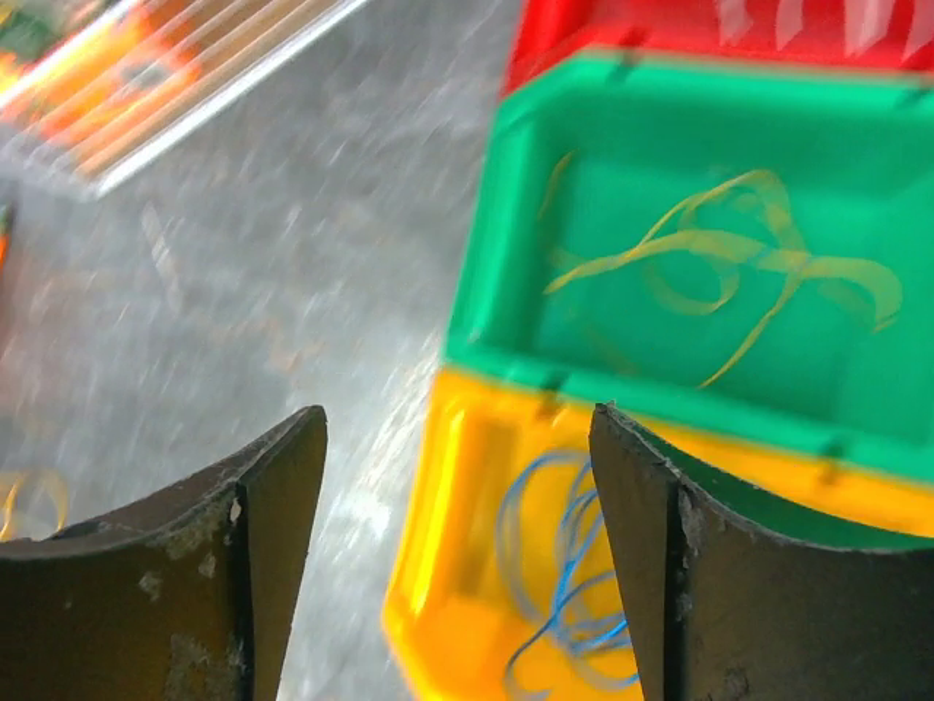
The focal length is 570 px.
Need the left-right offset of the yellow bin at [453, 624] wrt the fingertips. I need it in millimetres.
left 3 millimetres
